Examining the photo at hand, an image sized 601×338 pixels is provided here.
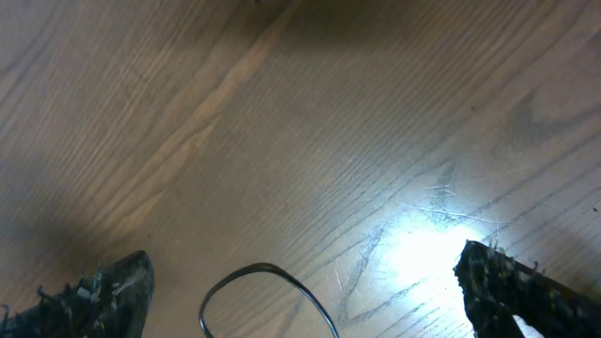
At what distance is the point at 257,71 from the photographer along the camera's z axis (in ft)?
0.900

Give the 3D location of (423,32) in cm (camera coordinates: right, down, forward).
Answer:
(9.9, -10.7, 24.0)

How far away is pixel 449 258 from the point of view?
0.268m

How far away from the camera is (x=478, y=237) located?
10.21 inches

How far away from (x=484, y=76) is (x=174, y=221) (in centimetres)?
31.7

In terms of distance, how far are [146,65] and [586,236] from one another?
16.27 inches

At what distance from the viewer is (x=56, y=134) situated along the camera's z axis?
337mm

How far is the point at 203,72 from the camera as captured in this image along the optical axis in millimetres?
286

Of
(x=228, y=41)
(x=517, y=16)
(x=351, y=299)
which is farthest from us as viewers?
(x=351, y=299)

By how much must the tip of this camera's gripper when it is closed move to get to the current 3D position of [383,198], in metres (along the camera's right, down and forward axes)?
(0.077, -0.007, 0.176)

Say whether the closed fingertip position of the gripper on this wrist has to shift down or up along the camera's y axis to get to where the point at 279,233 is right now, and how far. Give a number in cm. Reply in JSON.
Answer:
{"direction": "down", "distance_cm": 2.9}

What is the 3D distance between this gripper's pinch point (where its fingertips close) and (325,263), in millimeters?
210

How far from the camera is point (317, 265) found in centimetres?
29.7

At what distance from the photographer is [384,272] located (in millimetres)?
283

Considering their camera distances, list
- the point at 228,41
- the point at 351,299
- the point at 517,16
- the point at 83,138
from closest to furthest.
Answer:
the point at 517,16
the point at 228,41
the point at 351,299
the point at 83,138

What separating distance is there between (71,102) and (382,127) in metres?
0.324

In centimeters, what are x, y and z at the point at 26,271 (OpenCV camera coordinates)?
(-34.7, 13.3, 38.7)

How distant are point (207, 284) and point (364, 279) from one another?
0.552 ft

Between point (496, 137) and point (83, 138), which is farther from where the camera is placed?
point (83, 138)

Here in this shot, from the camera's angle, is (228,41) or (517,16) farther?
(228,41)

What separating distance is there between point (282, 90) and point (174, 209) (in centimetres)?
16.9

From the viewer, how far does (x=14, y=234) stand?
380mm

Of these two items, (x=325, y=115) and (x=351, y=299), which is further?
(x=351, y=299)

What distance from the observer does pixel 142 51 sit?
29.6cm

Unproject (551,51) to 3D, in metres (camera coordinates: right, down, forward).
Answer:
(0.188, -0.086, 0.223)

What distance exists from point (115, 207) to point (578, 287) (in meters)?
0.448

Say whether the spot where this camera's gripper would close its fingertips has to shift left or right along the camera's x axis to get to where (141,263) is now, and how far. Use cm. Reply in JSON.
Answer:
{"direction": "left", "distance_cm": 4.6}
